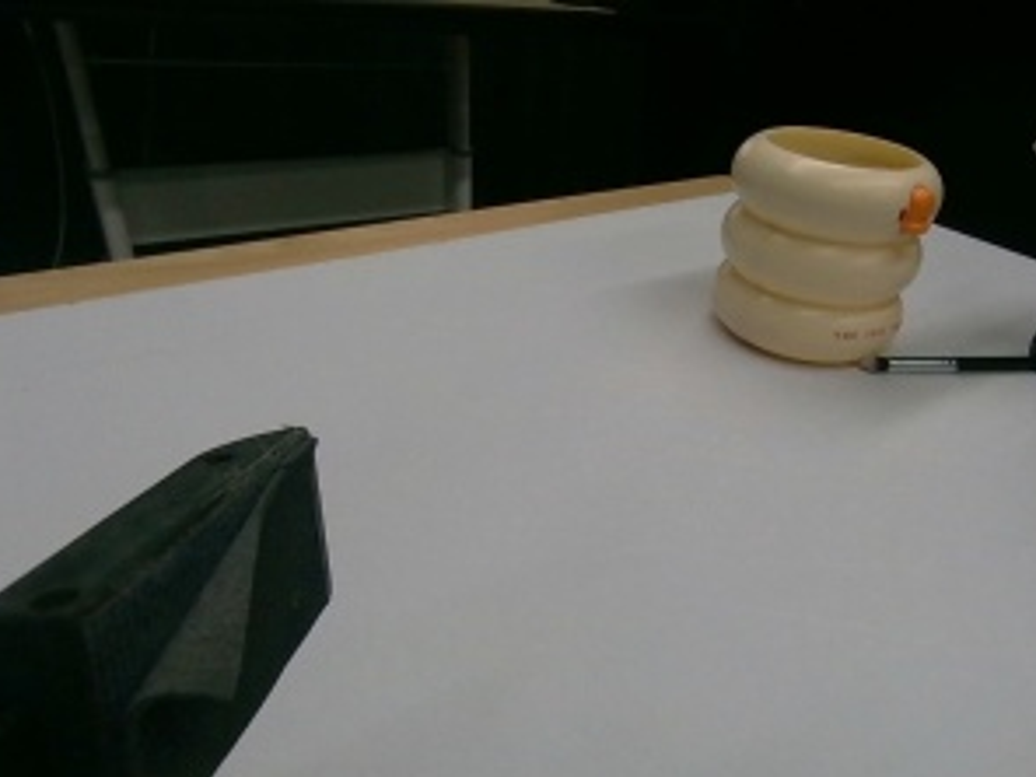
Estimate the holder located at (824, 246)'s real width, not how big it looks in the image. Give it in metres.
0.096
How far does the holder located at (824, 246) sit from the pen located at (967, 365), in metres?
0.117
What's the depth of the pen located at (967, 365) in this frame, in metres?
0.404
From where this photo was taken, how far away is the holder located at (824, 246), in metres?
0.352
